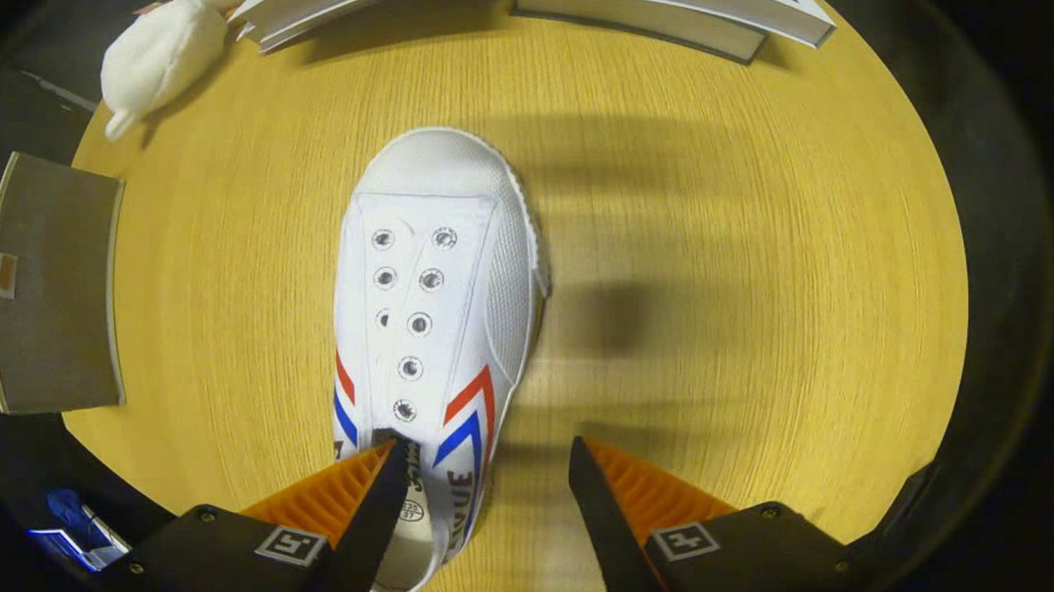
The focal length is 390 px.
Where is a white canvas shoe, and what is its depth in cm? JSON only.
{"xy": [431, 293], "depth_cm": 14.1}
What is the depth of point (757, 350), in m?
0.156
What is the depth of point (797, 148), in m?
0.157
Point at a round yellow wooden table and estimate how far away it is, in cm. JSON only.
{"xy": [725, 247], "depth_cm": 16.3}
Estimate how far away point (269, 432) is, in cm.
20.1
